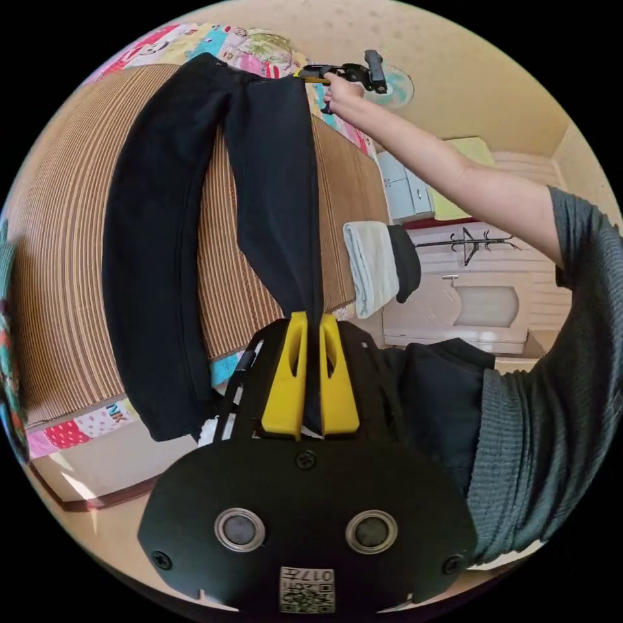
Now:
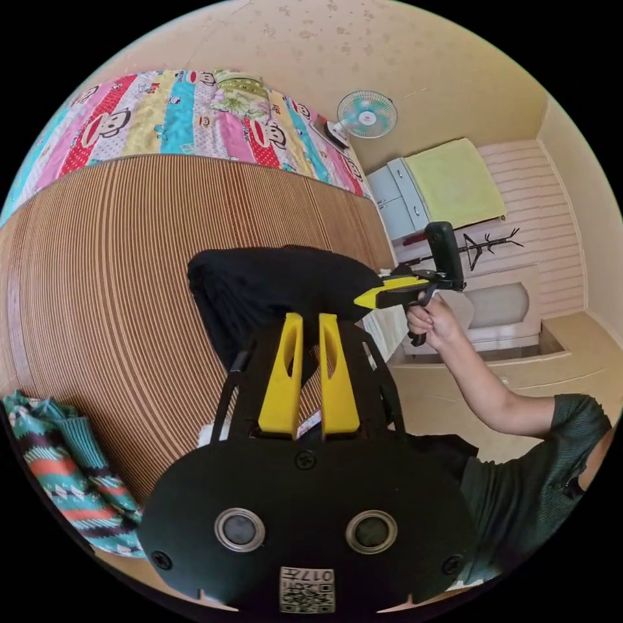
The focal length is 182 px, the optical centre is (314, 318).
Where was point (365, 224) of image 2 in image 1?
[364, 176]
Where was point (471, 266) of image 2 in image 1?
[465, 261]
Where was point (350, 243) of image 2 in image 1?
[346, 182]
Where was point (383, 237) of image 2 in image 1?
[382, 197]
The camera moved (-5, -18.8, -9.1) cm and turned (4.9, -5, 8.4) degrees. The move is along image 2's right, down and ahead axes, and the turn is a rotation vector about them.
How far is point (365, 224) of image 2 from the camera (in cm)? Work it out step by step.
Same point in image 1: (364, 176)
Lens distortion: too large to triangulate
Depth ≈ 84.5 cm
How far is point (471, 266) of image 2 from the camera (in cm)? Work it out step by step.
Same point in image 1: (465, 261)
Lens distortion: too large to triangulate
Depth ≈ 168.9 cm
